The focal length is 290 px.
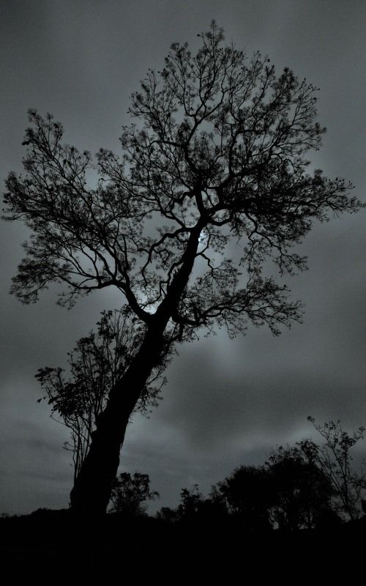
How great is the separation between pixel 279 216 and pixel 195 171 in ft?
12.4

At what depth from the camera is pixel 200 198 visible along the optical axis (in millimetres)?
11469

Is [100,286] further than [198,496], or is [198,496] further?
[198,496]

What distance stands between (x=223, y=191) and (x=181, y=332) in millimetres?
5707

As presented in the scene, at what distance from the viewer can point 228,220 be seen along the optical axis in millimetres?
11391

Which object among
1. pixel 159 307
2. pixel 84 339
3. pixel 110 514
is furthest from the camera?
pixel 110 514

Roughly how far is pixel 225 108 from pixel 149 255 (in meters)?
6.48

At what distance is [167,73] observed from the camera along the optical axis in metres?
10.8

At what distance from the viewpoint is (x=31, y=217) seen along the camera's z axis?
9.36 metres

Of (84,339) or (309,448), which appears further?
(309,448)

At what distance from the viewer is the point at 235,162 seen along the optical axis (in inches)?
432

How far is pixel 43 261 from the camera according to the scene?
1035 cm

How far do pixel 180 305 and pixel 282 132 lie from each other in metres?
7.88

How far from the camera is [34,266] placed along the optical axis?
10234mm

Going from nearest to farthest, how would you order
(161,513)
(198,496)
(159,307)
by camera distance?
(159,307), (198,496), (161,513)

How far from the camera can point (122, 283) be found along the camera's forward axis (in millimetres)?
9703

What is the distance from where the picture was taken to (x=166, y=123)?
1124cm

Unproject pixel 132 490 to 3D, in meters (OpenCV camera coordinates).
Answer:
(-6.23, 24.51, 35.72)

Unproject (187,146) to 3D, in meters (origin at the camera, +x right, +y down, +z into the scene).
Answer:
(0.19, -5.80, 11.37)

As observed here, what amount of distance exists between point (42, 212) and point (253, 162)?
308 inches

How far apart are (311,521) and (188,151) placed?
44538 millimetres

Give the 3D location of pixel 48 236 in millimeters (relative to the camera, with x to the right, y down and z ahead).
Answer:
(-4727, -1971, 10117)
